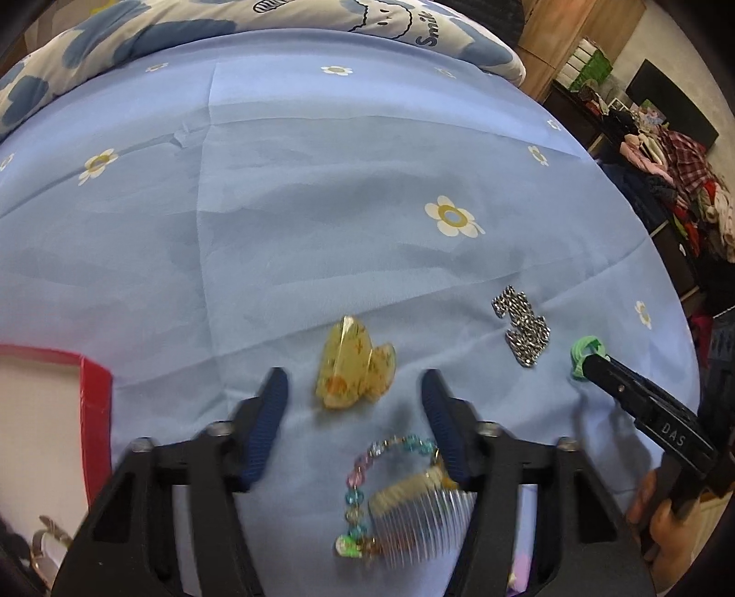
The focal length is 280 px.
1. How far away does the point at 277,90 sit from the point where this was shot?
Around 25.0 cm
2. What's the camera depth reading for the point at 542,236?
Around 23.7 cm
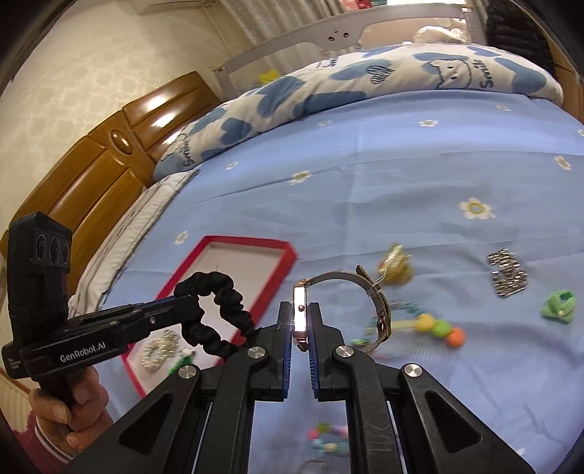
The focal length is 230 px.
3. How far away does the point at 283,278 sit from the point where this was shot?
Around 28.0 cm
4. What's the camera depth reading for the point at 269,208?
Around 41.2 cm
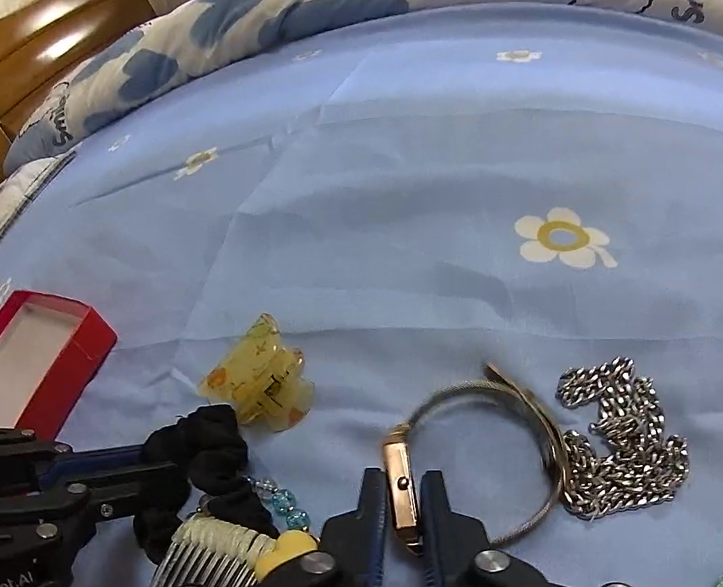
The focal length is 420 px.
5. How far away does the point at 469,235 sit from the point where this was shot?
Around 19.7 cm
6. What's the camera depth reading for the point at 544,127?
Around 25.6 cm
